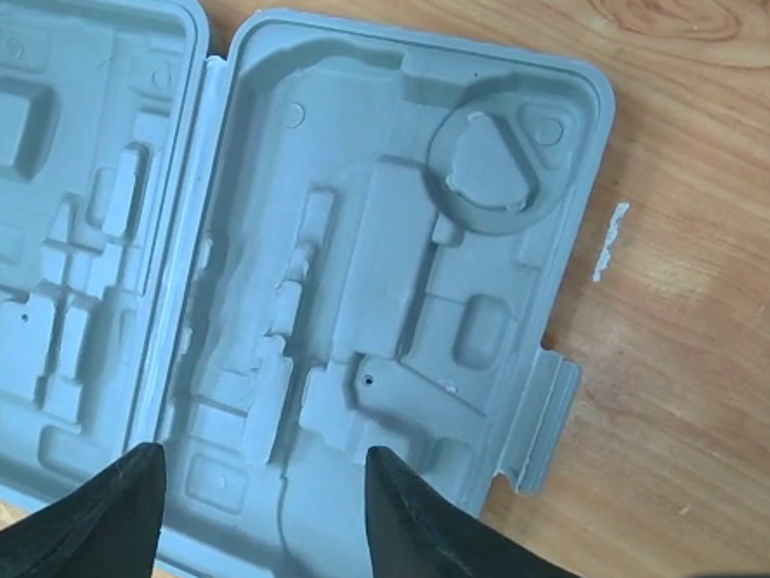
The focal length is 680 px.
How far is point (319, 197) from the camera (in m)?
0.235
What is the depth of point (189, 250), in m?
0.237
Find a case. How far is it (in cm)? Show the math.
Position in the image: (274, 257)
Opposite edges: (189, 576), (282, 11)
Size in the image = √((282 - 189)² + (576 - 11)²) = 573 px
True size ≈ 20.0 cm
Distance = focal length · true size / size in the image = 680 · 20.0 / 573 = 23.7 cm
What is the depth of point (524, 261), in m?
0.210
